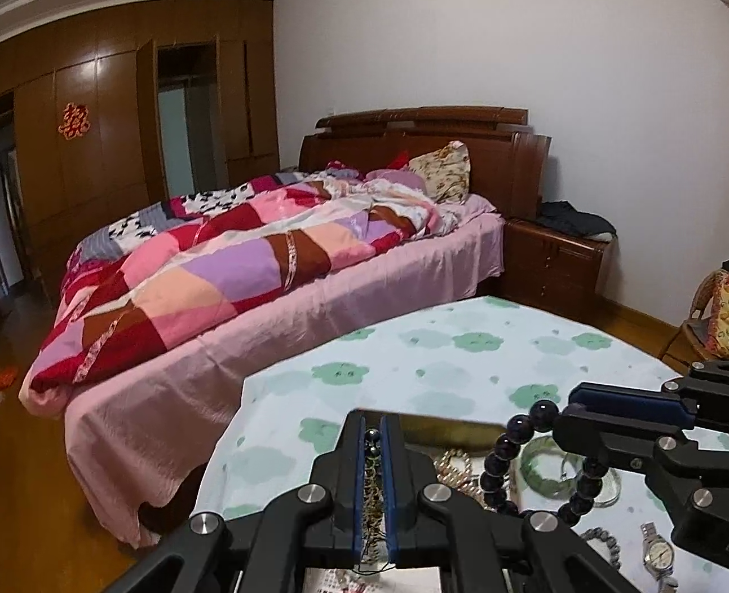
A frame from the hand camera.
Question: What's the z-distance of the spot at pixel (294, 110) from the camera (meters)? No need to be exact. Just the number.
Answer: 3.08

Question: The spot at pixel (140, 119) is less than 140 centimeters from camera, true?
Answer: no

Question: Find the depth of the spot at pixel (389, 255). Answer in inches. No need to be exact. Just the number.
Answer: 48

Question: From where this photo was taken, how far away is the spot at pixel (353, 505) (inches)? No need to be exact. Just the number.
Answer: 3

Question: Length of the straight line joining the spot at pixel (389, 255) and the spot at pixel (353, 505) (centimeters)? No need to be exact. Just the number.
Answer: 117

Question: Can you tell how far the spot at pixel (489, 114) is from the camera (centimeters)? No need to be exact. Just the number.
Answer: 169

